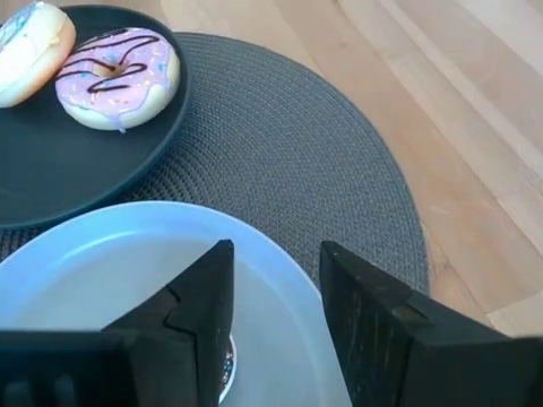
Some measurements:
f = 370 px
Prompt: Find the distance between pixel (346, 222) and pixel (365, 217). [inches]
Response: 0.4 in

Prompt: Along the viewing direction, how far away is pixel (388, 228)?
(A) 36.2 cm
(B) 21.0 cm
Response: (B) 21.0 cm

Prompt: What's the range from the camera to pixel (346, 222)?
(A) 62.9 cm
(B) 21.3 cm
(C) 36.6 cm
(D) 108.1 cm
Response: (B) 21.3 cm

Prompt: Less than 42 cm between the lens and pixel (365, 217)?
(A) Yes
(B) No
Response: (A) Yes

